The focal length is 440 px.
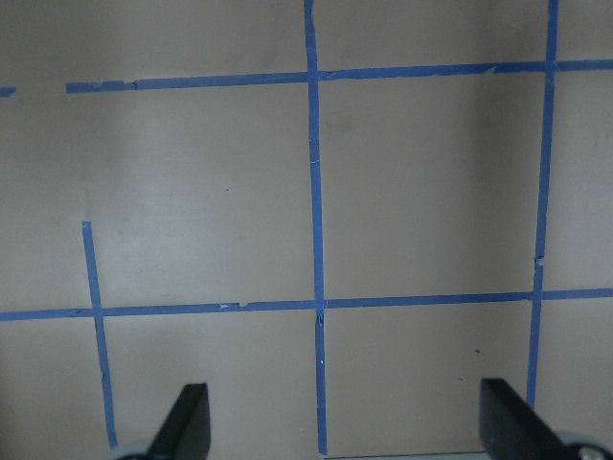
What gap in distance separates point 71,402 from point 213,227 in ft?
0.886

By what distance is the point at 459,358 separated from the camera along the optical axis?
1.635 feet

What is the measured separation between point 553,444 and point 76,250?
0.485 m

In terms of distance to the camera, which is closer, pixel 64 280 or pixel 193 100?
pixel 193 100

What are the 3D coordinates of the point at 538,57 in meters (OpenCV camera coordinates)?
(0.226, -0.169, 0.439)

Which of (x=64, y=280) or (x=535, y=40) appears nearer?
(x=535, y=40)

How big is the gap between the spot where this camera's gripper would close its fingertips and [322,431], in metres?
0.399

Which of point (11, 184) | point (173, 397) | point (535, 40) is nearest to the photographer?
point (535, 40)

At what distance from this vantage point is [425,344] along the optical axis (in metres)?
0.496

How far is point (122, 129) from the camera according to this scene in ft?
1.492

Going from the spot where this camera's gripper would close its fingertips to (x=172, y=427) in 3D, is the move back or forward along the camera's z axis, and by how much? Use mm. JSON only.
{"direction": "back", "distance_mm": 42}

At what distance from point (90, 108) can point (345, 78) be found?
261 mm

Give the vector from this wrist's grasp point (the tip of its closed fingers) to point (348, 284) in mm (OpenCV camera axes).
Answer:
(28, 2, 324)

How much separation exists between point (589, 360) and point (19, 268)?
2.106ft

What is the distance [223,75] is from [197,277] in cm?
21.4

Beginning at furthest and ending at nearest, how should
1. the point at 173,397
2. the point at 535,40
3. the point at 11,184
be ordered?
the point at 173,397 → the point at 11,184 → the point at 535,40

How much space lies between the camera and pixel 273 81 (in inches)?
17.53

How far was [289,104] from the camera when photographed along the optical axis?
1.473ft

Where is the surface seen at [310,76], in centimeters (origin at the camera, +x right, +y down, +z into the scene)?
(-0.1, -15.1, 44.4)

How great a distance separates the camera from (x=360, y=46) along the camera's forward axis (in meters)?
0.439

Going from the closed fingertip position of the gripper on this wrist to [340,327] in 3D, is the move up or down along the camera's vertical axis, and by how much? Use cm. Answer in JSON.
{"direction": "down", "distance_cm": 5.1}

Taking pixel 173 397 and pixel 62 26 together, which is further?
pixel 173 397

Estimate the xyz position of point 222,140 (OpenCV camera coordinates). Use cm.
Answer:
(-9.2, -8.9, 45.6)

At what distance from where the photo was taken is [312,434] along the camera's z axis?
51.7 cm

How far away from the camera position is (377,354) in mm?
498

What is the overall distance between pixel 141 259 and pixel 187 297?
6.4 cm

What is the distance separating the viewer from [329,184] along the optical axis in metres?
0.463
